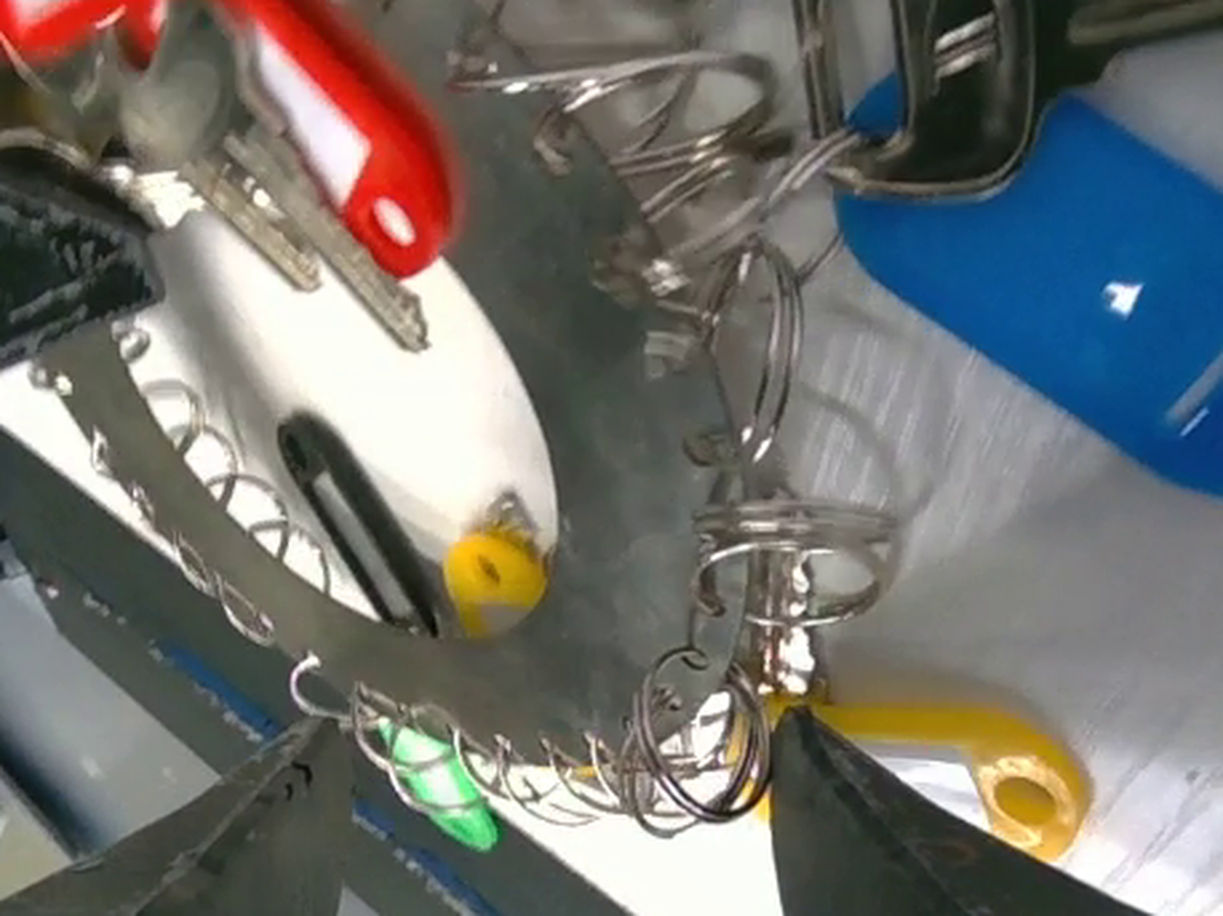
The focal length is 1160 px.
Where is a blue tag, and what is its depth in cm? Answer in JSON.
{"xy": [1200, 332], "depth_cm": 8.9}
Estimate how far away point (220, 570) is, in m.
0.205
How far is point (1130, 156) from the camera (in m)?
0.086
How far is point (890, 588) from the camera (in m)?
0.131
